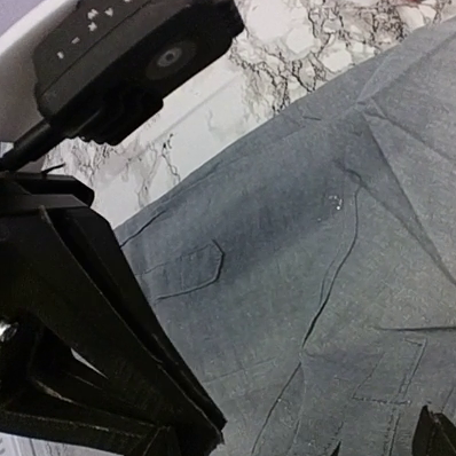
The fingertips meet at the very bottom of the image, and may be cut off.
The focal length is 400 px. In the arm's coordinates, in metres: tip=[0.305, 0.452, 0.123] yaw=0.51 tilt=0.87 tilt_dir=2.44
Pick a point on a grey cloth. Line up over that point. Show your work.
Grey cloth: pixel (432, 236)
Spot straight below the gripper: (341, 425)
Gap right in the picture ~ 0.042 m
Gap up in the picture ~ 0.089 m
Picture right, in the arm's axes = (cos(yaw), sin(yaw)) = (cos(0.51), sin(0.51)) = (0.873, 0.488)
Picture up, in the arm's axes = (-sin(yaw), cos(yaw)) = (-0.488, 0.873)
Move = gap right * picture right + gap up * picture up = 0.042 * (0.873, 0.488) + 0.089 * (-0.488, 0.873) = (-0.007, 0.098) m
New position = tip + move = (0.305, 0.452) + (-0.007, 0.098) = (0.298, 0.550) m
Distance to move = sqrt((-0.007)**2 + 0.098**2) = 0.098 m
Lined up already (within 0.02 m)? 0.098 >= 0.02, so no
